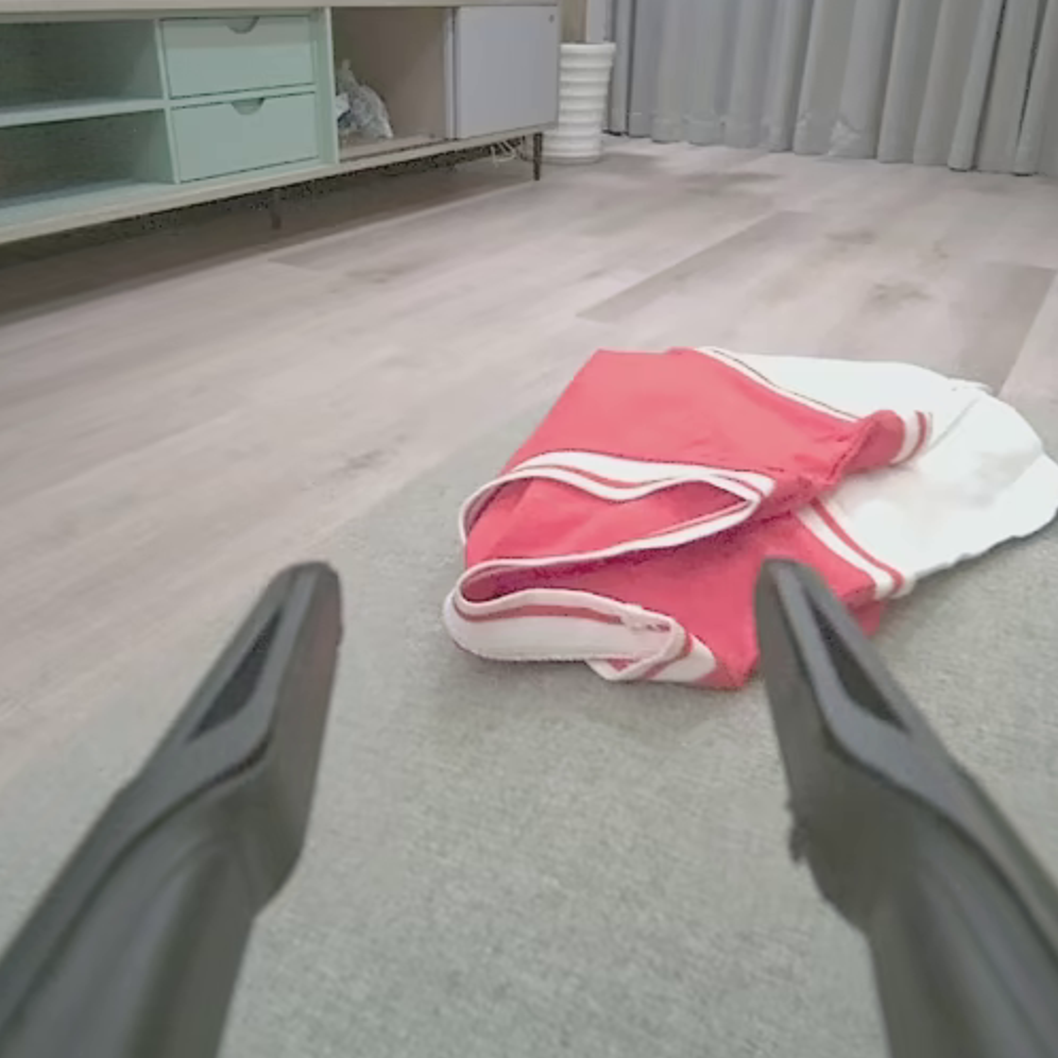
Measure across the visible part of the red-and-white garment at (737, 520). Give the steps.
Physical size: about 17.3 cm
Opposite edges: (470, 499), (1004, 541)
Apparent size = sqrt((1004 - 470)^2 + (541 - 499)^2) = 536 px
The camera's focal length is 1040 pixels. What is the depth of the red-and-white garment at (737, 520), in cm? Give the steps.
Depth = focal length * physical size / apparent size = 1040 * 17.3 / 536 = 33.6 cm
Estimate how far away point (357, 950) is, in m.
0.22
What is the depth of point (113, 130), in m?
2.00
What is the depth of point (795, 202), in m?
2.85
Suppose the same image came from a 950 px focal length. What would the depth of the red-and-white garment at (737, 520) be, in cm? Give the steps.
Depth = focal length * physical size / apparent size = 950 * 17.3 / 536 = 30.7 cm
